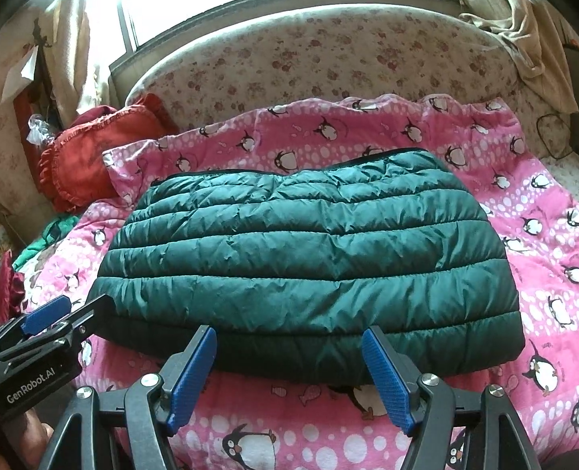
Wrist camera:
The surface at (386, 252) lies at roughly 18.1 cm from the camera.
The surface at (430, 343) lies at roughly 13.7 cm from the camera.
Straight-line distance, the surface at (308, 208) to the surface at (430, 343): 14.8 cm.
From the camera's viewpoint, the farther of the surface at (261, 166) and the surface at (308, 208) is the surface at (261, 166).
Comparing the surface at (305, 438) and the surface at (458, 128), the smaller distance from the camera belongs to the surface at (305, 438).
